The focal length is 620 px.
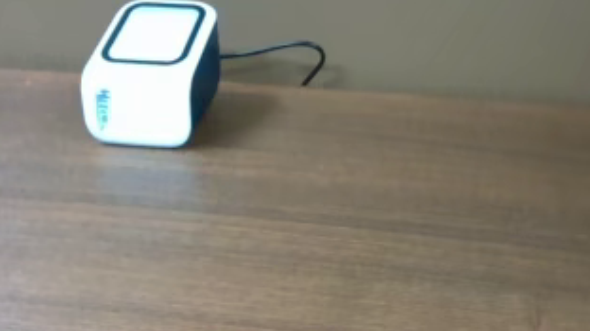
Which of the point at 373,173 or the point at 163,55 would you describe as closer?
the point at 373,173

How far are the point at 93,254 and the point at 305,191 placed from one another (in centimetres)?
14.6

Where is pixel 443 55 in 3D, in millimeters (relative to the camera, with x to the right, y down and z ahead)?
(146, -107, 589)

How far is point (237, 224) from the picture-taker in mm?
418

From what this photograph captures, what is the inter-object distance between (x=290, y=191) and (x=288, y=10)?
0.228m

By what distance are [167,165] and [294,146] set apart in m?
0.101

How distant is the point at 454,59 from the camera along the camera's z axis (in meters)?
0.589

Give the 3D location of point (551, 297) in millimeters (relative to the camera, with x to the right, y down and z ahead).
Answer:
(150, 78, 341)

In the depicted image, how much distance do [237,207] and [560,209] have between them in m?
0.229

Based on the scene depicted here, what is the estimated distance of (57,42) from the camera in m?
0.678

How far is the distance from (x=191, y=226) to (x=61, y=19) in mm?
352

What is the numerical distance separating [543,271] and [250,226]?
0.630ft

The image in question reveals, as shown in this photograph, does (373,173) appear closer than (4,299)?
No

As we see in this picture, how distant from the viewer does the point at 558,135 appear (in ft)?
1.687

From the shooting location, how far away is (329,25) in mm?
601

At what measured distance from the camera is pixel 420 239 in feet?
1.298

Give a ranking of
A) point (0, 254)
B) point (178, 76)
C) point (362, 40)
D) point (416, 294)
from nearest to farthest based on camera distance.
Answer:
point (416, 294)
point (0, 254)
point (178, 76)
point (362, 40)

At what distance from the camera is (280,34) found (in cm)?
61.7

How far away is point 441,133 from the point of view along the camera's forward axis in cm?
52.4

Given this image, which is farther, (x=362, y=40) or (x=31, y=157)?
(x=362, y=40)

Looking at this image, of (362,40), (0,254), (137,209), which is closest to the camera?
(0,254)

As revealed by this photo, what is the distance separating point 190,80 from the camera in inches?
19.38

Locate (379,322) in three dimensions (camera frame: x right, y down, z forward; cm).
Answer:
(4.7, 8.6, 33.2)
